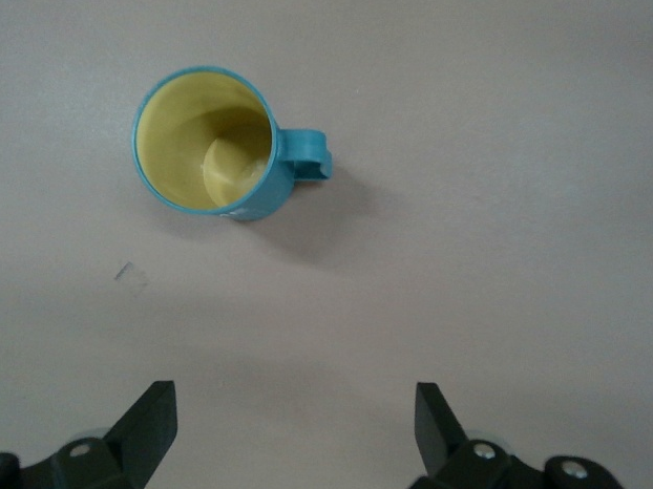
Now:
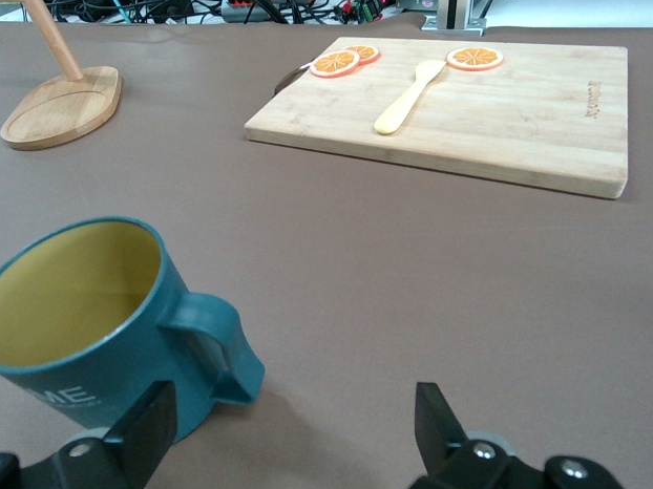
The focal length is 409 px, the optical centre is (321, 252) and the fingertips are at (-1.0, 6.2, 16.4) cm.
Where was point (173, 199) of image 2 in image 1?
out of view
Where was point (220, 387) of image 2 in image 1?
[300, 172]
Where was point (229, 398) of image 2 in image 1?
[307, 177]
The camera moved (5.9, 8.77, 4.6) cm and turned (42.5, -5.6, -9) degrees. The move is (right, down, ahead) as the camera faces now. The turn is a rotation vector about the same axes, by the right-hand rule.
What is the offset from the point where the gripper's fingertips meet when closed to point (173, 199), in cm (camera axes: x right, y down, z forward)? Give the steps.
Same point in image 1: out of view, so can't triangulate
Estimated depth ≈ 36.4 cm
Right of the camera = (x - centre x) · depth / focal length = (173 - 321) · 36.4 / 409 = -13.2 cm
Down from the camera = (y - centre y) · depth / focal length = (199 - 252) · 36.4 / 409 = -4.7 cm
Offset = (right, down, depth) - fingertips = (-13.2, -4.7, 36.4) - (-1.0, 6.2, 16.4) = (-12.2, -10.9, 20.0) cm
Between the fingers? no
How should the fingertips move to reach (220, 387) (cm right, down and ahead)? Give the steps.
Same point in image 1: (300, 172)
Lens distortion: small
With the camera's turn undone = (300, 172) rotated by (-42.5, 5.6, 9) degrees = (329, 502)
Disparity in y = 502 - 387 = 115 px
Pixels from centre = 502 - 252 = 250 px
Depth = (focal length · move down - pixels from centre · move ahead) / disparity = (409 · 8.77 - 250 · 4.6) / 115 = (3586.93 - 1150) / 115 = 2436.93 / 115 = 21.2 cm
Right of the camera = (x - centre x) · depth / focal length = (220 - 321) · 21.2 / 409 = -5.2 cm
Down from the camera = (y - centre y) · depth / focal length = (387 - 252) · 21.2 / 409 = 7.0 cm
Offset = (right, down, depth) - fingertips = (-5.2, 7.0, 21.2) - (-1.0, 6.2, 16.4) = (-4.2, 0.8, 4.8) cm
Between the fingers? no
